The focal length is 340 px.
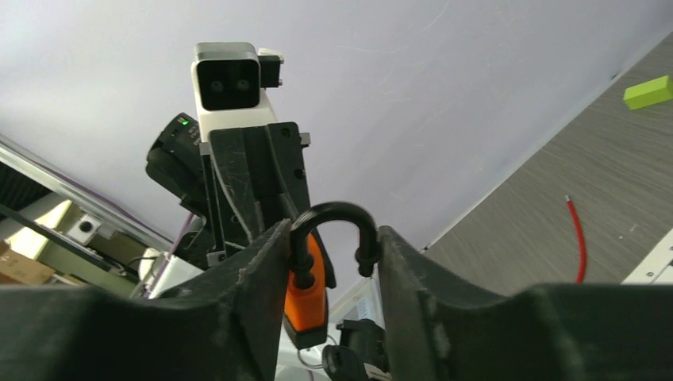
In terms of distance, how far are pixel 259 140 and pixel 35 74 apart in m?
0.648

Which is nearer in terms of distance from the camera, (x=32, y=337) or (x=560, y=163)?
(x=32, y=337)

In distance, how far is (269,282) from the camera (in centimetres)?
8.2

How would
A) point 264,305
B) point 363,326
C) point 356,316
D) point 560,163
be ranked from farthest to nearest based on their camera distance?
1. point 356,316
2. point 560,163
3. point 363,326
4. point 264,305

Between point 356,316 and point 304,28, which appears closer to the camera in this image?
point 304,28

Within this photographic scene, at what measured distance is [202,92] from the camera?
234mm

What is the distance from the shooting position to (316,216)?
4.96 inches

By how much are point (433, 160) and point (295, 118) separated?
299 mm

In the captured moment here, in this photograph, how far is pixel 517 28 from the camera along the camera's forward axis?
615mm

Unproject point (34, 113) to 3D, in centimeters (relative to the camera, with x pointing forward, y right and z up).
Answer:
(64.5, -57.7, 14.8)

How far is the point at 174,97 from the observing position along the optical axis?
25.33 inches

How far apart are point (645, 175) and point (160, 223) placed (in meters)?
0.864

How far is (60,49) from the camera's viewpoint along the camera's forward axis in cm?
59.8

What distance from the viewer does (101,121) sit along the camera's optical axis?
657 mm

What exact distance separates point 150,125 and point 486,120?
66.3cm

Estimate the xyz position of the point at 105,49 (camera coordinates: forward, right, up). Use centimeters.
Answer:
(60.2, -41.2, 25.2)

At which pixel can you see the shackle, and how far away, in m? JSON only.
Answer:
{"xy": [333, 209], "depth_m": 0.121}

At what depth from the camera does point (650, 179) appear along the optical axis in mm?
441
